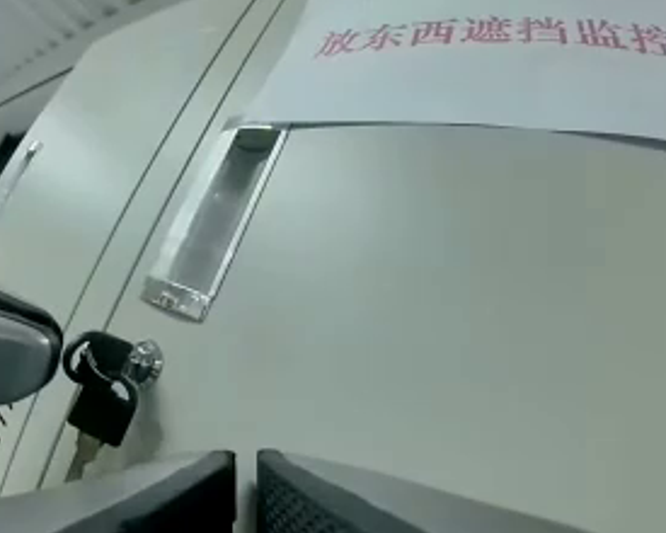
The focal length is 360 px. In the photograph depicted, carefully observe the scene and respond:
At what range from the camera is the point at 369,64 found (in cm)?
16.8

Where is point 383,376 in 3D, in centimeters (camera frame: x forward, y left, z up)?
(11.0, -1.6, -3.3)

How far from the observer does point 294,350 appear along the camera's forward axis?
12.1 centimetres

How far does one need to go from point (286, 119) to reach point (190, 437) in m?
0.15

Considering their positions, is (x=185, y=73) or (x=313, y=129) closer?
(x=313, y=129)

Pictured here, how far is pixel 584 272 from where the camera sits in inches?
4.11

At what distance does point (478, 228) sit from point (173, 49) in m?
0.28

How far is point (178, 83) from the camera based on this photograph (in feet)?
0.74

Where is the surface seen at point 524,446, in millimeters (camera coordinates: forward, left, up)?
(91, -53, -47)

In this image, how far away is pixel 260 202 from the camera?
6.02 inches

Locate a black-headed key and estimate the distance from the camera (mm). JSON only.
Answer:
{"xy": [98, 369], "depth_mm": 116}

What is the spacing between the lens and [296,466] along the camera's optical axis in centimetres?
10.1

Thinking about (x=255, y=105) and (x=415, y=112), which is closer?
(x=415, y=112)

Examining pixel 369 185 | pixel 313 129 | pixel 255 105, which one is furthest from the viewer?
pixel 255 105

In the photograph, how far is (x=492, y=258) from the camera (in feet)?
0.38

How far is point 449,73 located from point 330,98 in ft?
0.18

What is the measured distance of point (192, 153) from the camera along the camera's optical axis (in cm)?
18.5

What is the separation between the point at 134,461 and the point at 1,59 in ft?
12.08
